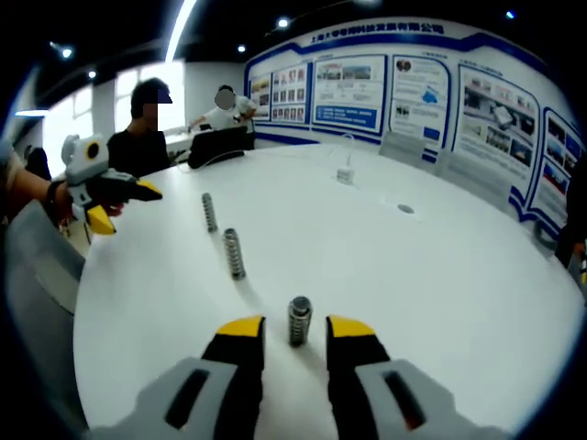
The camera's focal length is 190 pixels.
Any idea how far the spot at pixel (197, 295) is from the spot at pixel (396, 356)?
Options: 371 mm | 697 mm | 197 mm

197 mm

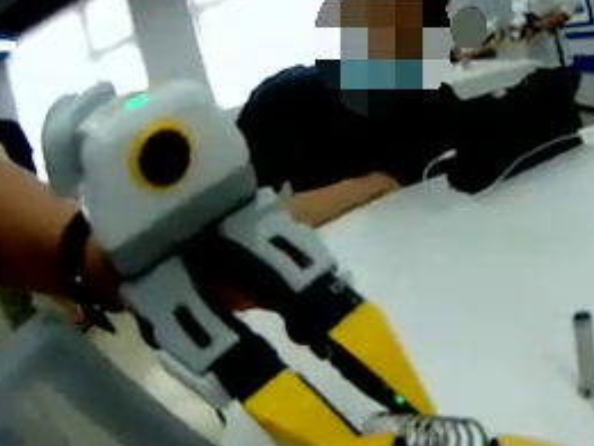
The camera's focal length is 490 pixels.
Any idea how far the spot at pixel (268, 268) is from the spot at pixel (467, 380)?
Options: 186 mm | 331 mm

186 mm

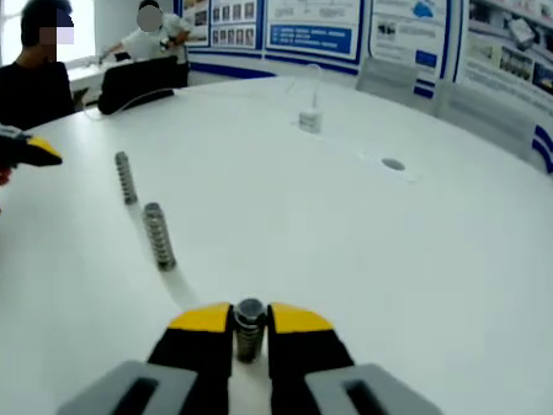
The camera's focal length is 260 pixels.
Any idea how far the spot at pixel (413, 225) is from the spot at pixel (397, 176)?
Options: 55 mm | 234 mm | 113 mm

113 mm

